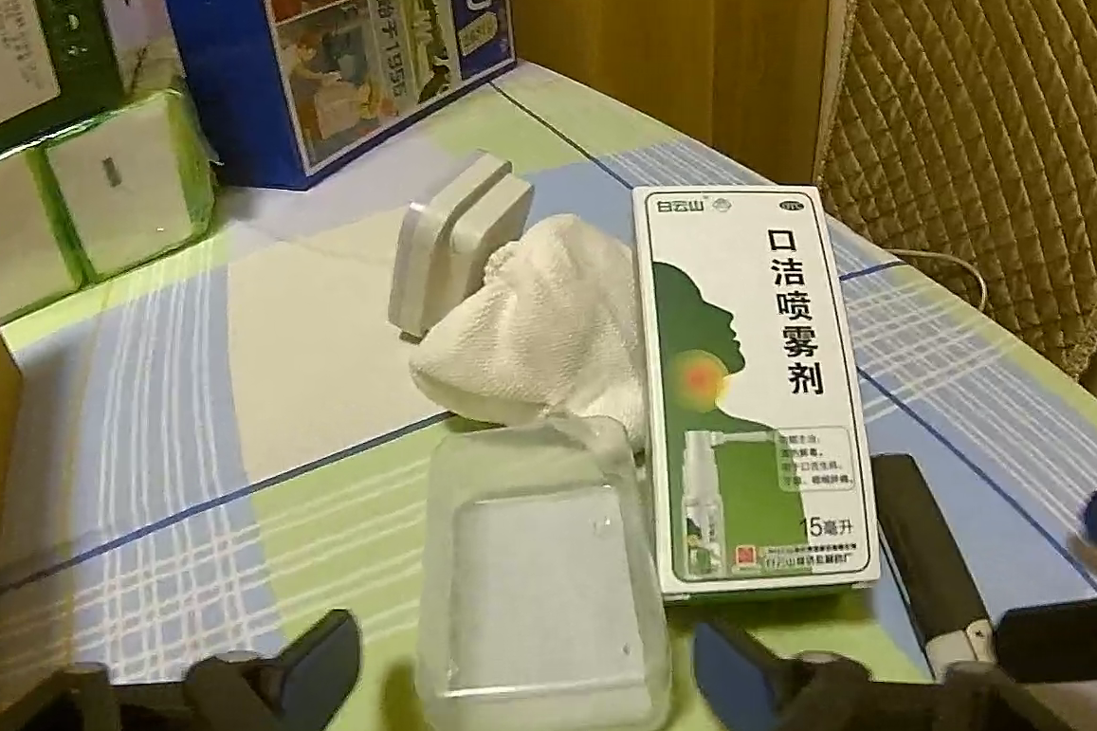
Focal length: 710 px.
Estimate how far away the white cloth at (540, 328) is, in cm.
22.9
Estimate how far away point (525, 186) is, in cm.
25.9
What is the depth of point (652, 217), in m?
0.187
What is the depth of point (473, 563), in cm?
20.2
